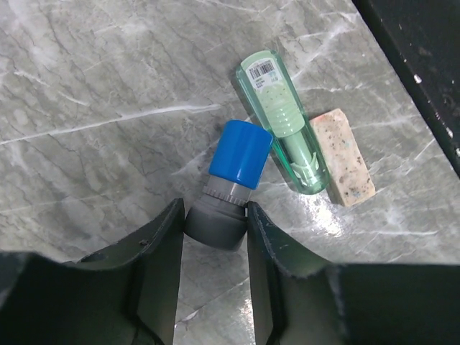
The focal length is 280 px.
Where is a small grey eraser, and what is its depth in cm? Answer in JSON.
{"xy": [352, 185], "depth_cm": 15.9}
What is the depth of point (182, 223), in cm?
12.3
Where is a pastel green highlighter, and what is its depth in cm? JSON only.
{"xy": [262, 75], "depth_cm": 15.4}
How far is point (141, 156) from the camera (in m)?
0.17
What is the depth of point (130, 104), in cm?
16.5
